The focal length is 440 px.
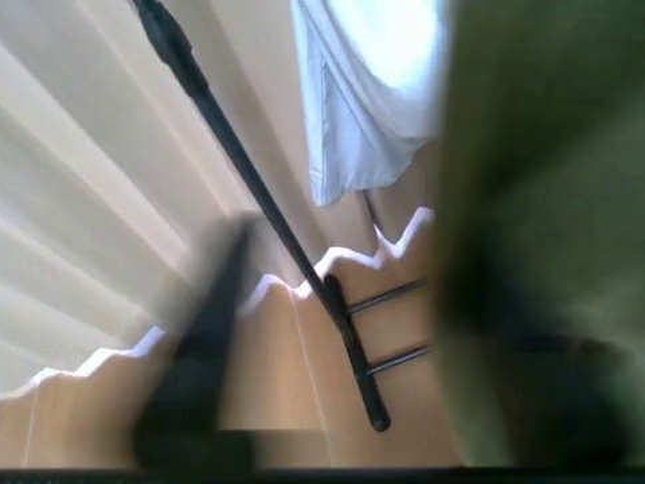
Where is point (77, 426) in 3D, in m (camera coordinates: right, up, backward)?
(-0.723, -0.547, -1.287)

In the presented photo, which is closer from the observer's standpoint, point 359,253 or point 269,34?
point 269,34

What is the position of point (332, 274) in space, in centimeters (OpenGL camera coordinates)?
(3.3, -9.3, -126.6)

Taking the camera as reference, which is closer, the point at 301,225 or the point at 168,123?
the point at 168,123

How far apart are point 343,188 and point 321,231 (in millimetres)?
265

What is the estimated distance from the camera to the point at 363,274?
4.087ft

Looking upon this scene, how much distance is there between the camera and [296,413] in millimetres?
1095

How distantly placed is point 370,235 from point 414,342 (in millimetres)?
294

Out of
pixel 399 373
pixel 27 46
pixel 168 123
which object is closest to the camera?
pixel 27 46

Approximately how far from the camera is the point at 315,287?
887mm

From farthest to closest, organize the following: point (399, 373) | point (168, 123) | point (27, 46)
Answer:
point (399, 373) > point (168, 123) > point (27, 46)

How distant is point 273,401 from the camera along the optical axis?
1.127 metres

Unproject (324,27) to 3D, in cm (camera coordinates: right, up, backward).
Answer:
(0.4, 30.1, -61.4)

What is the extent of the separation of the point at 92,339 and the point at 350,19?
117.2 centimetres

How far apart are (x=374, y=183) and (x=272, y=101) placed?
0.287 m

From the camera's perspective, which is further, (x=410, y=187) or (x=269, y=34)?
(x=410, y=187)

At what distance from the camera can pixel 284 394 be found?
112.9cm

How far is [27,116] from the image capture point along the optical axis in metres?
0.749

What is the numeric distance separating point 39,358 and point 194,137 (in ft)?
3.090

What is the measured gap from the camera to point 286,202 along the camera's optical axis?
1.061 metres

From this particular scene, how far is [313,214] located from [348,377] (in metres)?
0.421

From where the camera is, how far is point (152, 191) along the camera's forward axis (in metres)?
0.897

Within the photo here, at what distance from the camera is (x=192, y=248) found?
104.2cm
